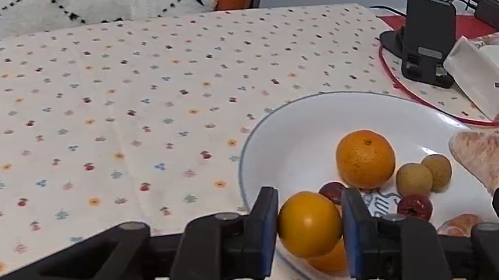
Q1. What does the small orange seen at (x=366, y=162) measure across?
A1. 0.04 metres.

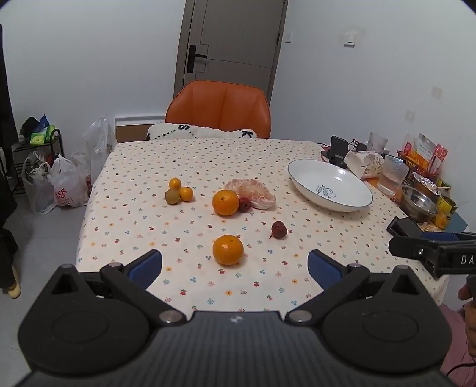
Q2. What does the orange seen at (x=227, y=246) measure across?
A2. 0.04 metres.

